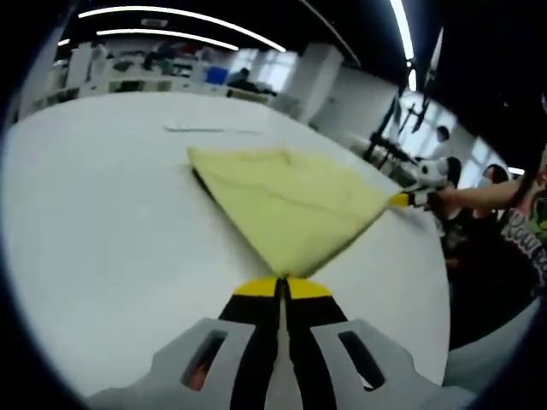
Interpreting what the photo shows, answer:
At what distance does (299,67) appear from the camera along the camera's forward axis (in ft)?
11.951

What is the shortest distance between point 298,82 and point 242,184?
4.584 meters

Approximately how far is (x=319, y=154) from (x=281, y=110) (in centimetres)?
228.8

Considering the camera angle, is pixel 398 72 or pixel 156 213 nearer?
pixel 156 213

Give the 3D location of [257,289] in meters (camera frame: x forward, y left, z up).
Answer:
(0.090, 0.013, -0.048)

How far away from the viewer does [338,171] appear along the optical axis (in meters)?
0.404

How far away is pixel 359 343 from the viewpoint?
0.152 feet

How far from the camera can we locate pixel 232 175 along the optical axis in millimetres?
222

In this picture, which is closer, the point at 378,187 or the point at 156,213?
the point at 156,213

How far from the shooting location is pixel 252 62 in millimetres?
4622

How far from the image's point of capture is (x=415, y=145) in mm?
3335

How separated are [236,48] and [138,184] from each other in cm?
667.5

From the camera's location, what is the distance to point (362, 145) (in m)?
1.959

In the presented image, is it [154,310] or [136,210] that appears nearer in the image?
[154,310]

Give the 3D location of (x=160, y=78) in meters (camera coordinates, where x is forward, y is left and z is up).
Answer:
(1.523, 1.542, 1.559)

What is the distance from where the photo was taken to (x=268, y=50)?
424.2 cm

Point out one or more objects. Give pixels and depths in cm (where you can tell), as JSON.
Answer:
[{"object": "yellow garment", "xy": [286, 201], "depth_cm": 21.4}, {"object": "white table", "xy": [103, 222]}]

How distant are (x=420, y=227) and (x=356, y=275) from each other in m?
0.349
